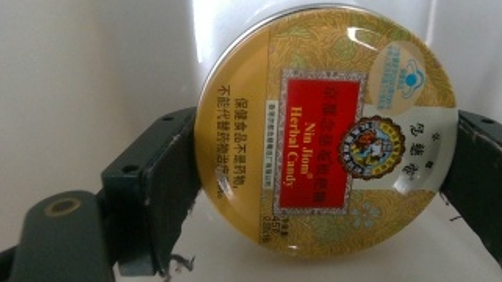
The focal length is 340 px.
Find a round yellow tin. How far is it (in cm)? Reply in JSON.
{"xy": [327, 118], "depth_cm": 8.4}
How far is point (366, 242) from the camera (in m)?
0.096
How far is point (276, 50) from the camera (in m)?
0.078
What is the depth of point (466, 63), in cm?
12.2
